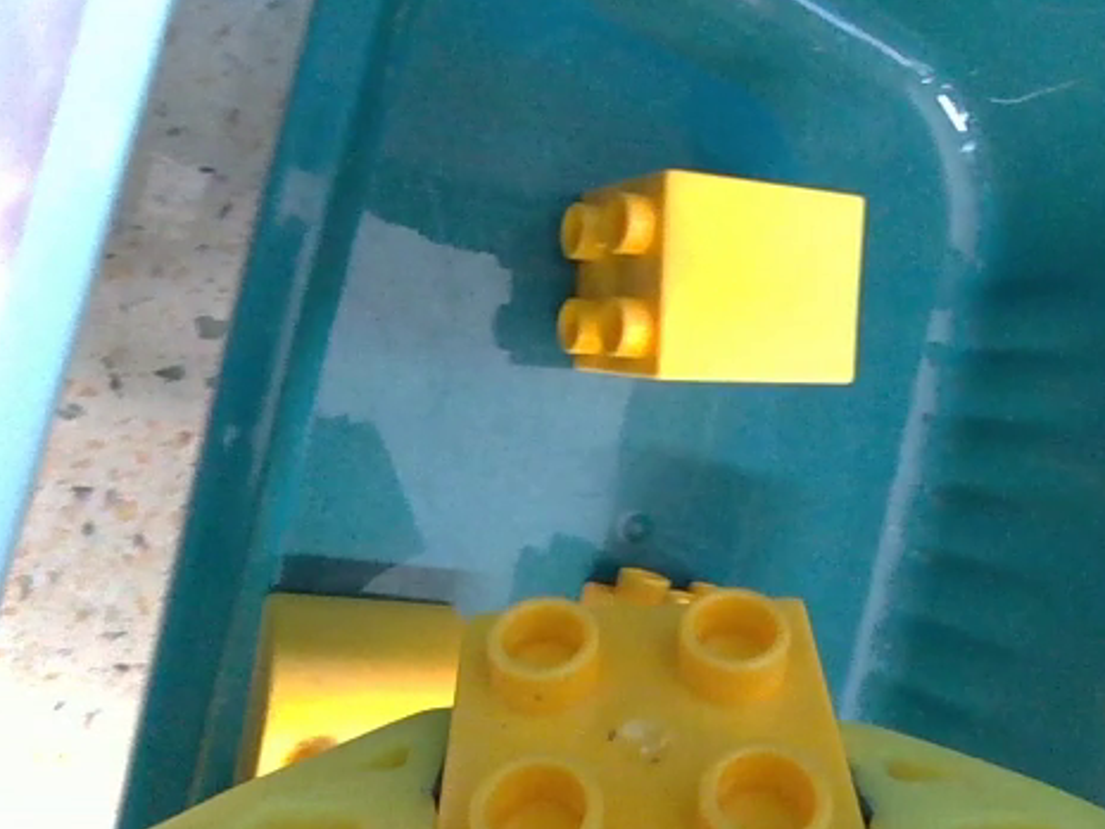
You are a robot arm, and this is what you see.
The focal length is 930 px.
Q: Is the yellow brick at (714, 279) narrow enough to fit between fingers that open to 0.66 in? (Y/N)
A: N
Q: Looking at the picture, would you say the dark teal tray at (1030, 55) is left or right of the yellow brick at (714, 279)?
A: Right
